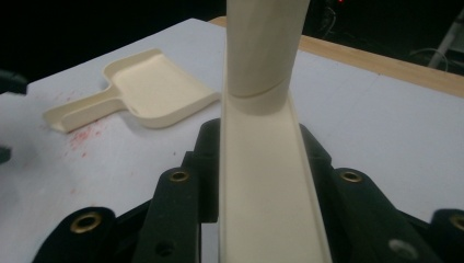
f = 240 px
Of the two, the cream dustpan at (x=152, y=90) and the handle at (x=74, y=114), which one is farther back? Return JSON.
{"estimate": "cream dustpan"}
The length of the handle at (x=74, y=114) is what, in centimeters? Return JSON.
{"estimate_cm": 9.0}
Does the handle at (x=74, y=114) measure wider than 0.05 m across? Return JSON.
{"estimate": false}
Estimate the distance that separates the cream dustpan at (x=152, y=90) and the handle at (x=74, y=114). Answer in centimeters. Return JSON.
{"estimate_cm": 9.8}
